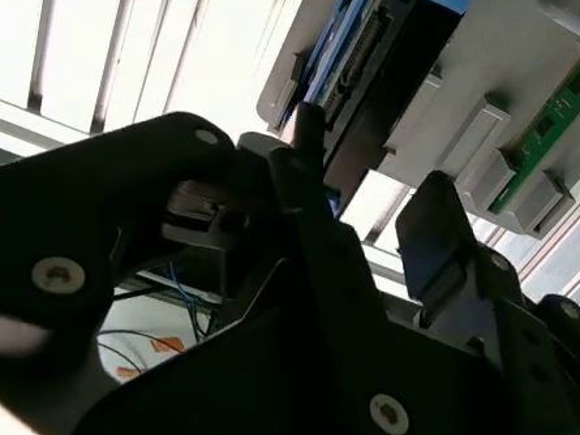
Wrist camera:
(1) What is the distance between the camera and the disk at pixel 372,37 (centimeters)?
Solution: 13.8
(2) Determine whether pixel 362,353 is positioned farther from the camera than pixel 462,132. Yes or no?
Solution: no
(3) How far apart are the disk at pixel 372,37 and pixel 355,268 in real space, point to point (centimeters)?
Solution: 7.7
